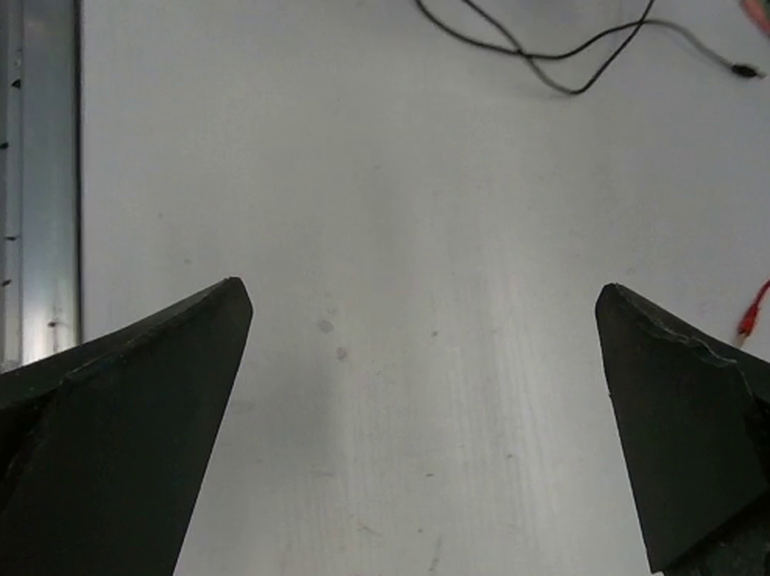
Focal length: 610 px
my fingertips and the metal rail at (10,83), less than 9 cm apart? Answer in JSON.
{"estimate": false}

